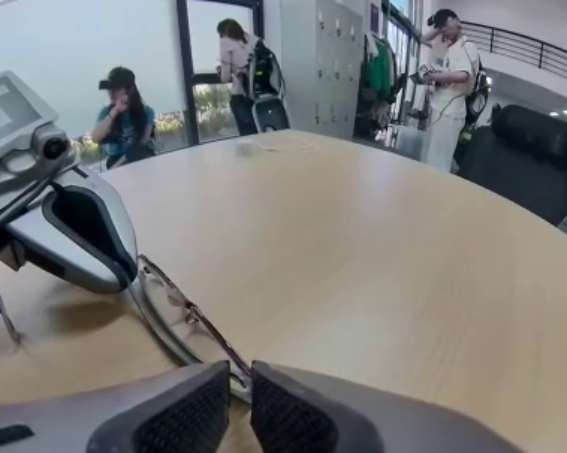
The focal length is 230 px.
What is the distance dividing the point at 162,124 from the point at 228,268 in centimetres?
221.7

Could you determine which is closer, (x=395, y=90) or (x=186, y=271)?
(x=186, y=271)

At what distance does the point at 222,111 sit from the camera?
2243 mm

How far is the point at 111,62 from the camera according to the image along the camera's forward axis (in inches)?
51.86

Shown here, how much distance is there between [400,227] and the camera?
0.953 ft

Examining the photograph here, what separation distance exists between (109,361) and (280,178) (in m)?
0.359

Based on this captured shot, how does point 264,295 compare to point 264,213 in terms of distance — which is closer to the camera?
point 264,295

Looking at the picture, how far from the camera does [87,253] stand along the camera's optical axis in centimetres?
12.0

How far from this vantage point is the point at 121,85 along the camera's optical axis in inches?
43.13

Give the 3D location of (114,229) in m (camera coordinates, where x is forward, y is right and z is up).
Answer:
(0.149, -0.133, 0.000)

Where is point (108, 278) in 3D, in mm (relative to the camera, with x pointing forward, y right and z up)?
(124, -120, -34)

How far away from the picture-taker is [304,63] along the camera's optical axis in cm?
197.3

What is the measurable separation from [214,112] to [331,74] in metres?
1.247

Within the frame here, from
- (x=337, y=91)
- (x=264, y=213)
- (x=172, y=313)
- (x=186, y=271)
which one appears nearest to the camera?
(x=172, y=313)

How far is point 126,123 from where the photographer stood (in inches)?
49.42

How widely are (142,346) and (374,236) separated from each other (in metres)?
0.263

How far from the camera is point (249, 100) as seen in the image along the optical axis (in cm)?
164.3
